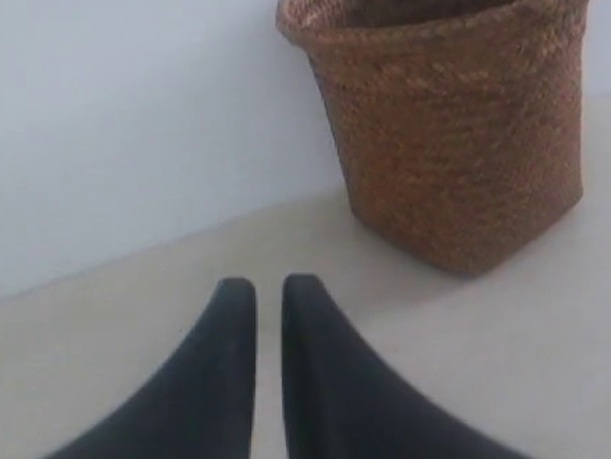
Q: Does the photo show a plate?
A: No
Q: distance camera the basket at x=452, y=95
Don't guess: give 'n/a' if it isn't shown.
A: Around 484 mm
Q: 300 mm — is the surface at x=228, y=53 closer than that to the camera?
A: No
